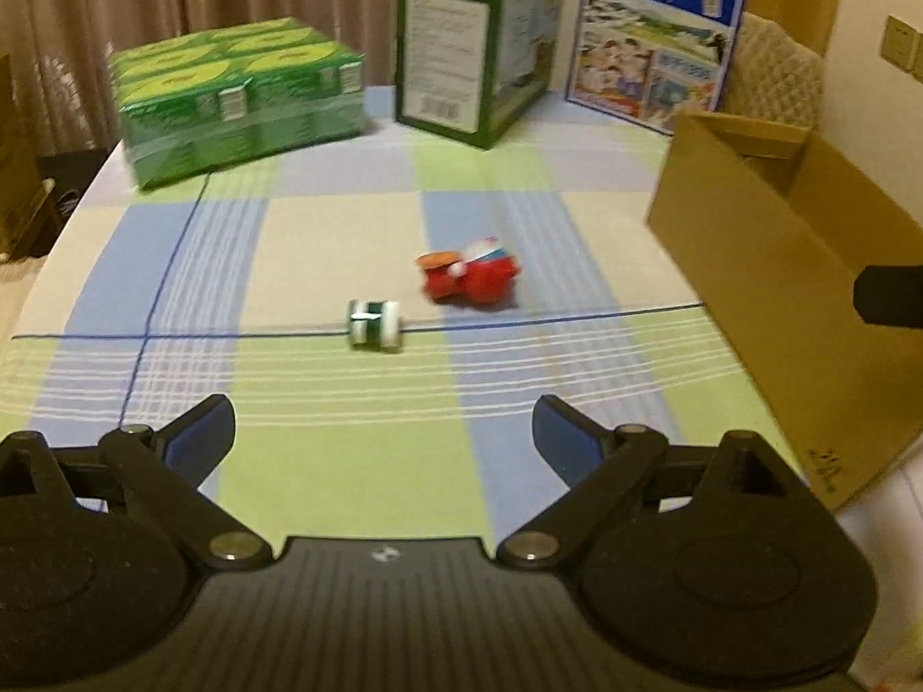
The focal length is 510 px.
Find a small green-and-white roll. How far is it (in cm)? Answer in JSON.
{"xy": [375, 325], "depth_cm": 32.8}
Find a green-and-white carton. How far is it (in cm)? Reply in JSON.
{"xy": [477, 51], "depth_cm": 48.5}
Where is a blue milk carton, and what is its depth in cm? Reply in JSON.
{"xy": [660, 37], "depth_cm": 55.1}
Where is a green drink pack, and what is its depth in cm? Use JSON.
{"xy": [243, 105], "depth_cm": 47.1}
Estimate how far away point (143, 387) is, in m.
0.306
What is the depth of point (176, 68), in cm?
48.7
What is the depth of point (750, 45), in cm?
61.3
